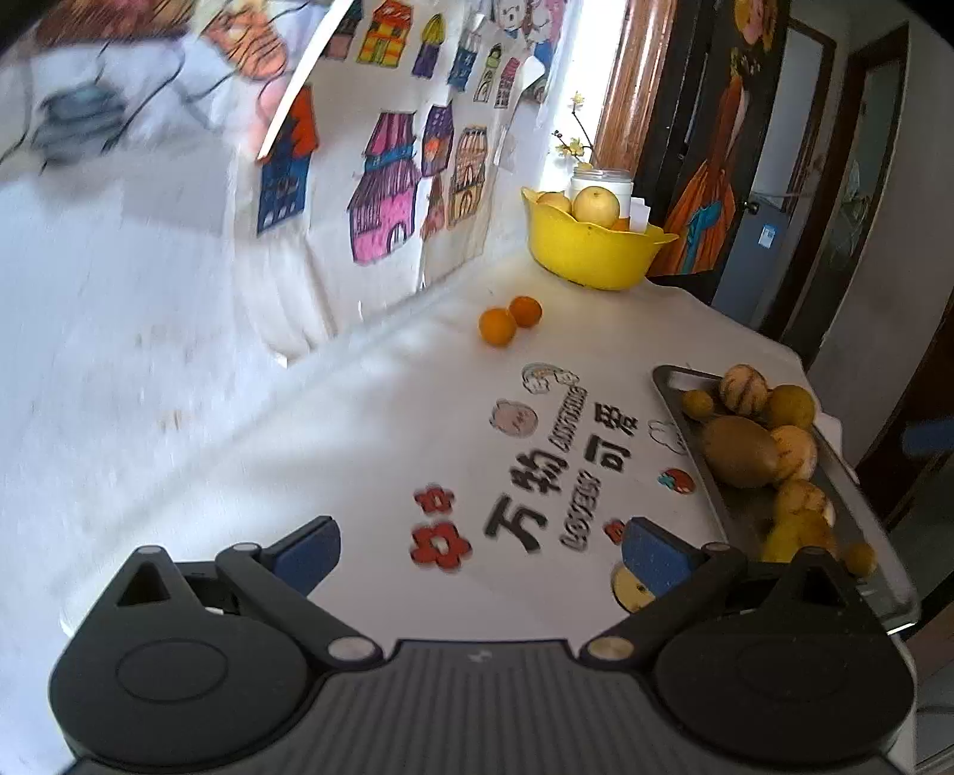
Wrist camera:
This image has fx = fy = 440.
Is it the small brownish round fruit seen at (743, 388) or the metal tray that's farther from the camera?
The small brownish round fruit
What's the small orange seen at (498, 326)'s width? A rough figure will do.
3 cm
